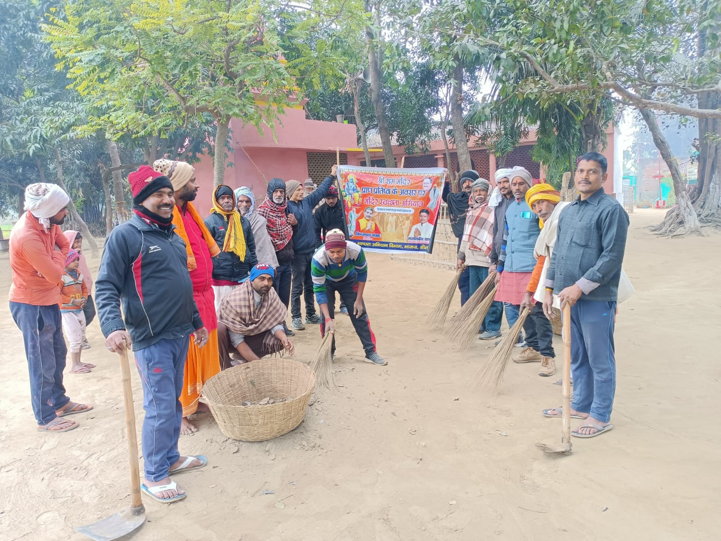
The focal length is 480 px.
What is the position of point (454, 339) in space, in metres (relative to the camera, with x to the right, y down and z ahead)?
(0.95, 0.70, 4.92)

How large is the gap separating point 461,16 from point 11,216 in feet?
102

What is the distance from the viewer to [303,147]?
1310cm

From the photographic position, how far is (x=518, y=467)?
2.63 metres

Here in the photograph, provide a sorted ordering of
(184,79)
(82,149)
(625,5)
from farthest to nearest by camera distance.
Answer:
(82,149) > (184,79) > (625,5)

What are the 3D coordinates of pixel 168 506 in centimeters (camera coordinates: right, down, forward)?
(-96, 119, 242)

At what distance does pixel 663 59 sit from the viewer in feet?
11.5

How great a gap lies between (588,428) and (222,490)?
213 centimetres

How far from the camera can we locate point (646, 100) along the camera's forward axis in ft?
11.7

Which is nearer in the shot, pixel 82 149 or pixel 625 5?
pixel 625 5

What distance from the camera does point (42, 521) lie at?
2395mm

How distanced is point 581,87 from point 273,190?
2.95 m

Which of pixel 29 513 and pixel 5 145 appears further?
pixel 5 145

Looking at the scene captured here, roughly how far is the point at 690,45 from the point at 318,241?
9.85 meters

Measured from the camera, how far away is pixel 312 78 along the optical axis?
22.9 ft

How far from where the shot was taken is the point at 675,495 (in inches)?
89.4

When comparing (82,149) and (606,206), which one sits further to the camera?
(82,149)

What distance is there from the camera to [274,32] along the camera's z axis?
5676 mm

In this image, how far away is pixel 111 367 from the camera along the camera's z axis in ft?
14.9

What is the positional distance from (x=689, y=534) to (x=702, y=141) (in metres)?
14.5

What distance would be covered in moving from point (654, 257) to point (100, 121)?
10066 millimetres

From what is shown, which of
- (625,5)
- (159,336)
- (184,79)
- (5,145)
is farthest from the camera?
(5,145)

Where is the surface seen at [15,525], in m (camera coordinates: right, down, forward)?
(-1.70, 1.26, 2.37)
